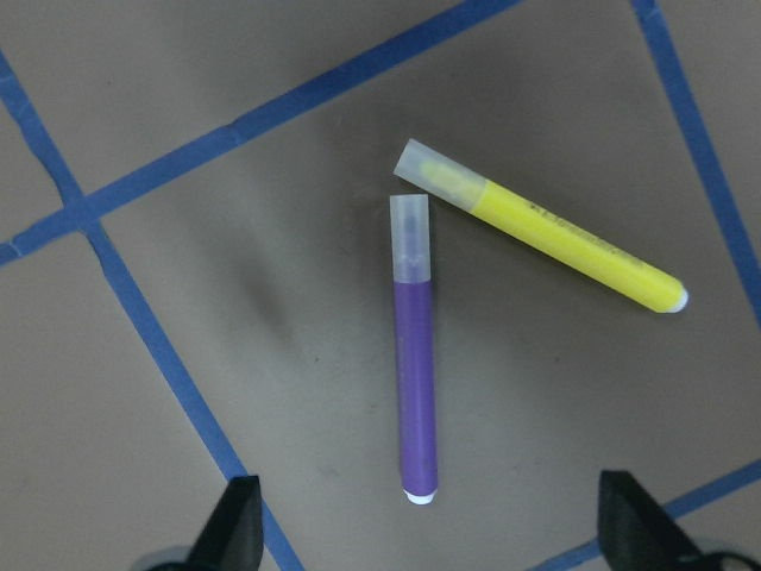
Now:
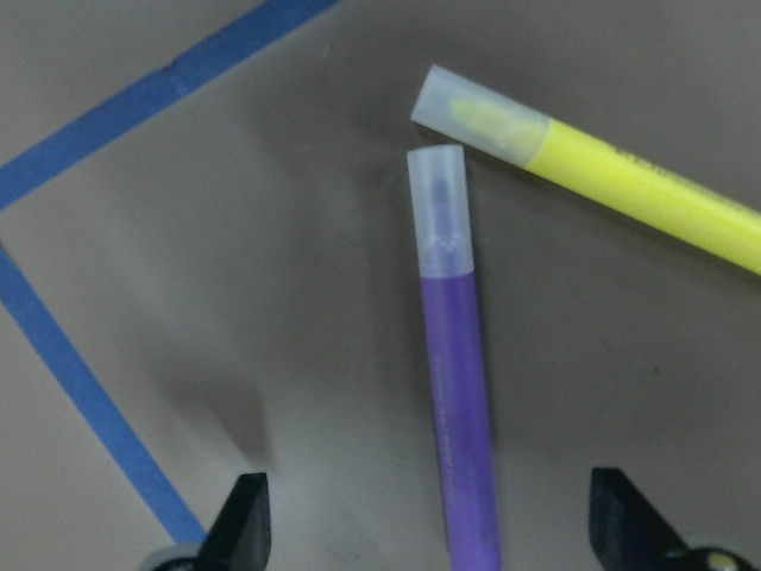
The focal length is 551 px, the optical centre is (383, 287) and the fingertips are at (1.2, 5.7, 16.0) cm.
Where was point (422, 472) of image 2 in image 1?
[386, 416]
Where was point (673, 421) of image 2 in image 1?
[567, 396]
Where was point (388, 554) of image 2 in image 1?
[358, 474]
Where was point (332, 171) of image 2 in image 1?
[337, 204]
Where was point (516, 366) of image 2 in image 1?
[457, 347]
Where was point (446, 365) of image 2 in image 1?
[407, 343]
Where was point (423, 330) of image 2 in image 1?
[394, 317]
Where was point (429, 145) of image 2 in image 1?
[405, 192]
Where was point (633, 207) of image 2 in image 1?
[540, 245]
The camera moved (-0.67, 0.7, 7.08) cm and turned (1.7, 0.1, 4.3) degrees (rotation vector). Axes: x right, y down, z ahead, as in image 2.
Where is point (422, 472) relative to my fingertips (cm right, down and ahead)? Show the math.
In image 1: (386, 416)
Lens distortion: small
With the camera's turn undone = (386, 416) rotated by (-1.7, -0.1, -4.3) degrees = (395, 433)
Shift in y = 433 - 472 = -39 px
Pixels from centre = 433 - 287 = 146 px
Depth = (focal length * move down - pixels from centre * move ahead) / shift = (551 * 0.7 - 146 * 7.08) / (-39) = (385.7 - 1033.68) / (-39) = -647.98 / (-39) = 16.6 cm
Right of the camera = (x - centre x) * depth / focal length = (422 - 383) * 16.6 / 551 = 1.2 cm
Down from the camera = (y - centre y) * depth / focal length = (472 - 287) * 16.6 / 551 = 5.6 cm
Offset = (right, down, depth) - fingertips = (1.2, 5.6, 16.6) - (1.2, 5.7, 16.0) = (0.0, -0.1, 0.6) cm
If I closed now, would that point be between the fingertips? yes
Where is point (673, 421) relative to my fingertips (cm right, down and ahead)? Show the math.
In image 1: (567, 396)
Lens distortion: small
With the camera's turn undone = (567, 396) rotated by (-1.7, -0.1, -4.3) degrees = (575, 399)
Shift in x = 575 - 673 = -98 px
Pixels from centre = 575 - 383 = 192 px
Depth = (focal length * move right - pixels from centre * move ahead) / shift = (551 * (-0.67) - 192 * 7.08) / (-98) = (-369.17 - 1359.36) / (-98) = -1728.53 / (-98) = 17.6 cm
Right of the camera = (x - centre x) * depth / focal length = (673 - 383) * 17.6 / 551 = 9.3 cm
Down from the camera = (y - centre y) * depth / focal length = (421 - 287) * 17.6 / 551 = 4.3 cm
Offset = (right, down, depth) - fingertips = (9.3, 4.3, 17.6) - (1.2, 5.7, 16.0) = (8.1, -1.4, 1.6) cm
If I closed now, would that point be between the fingertips? no
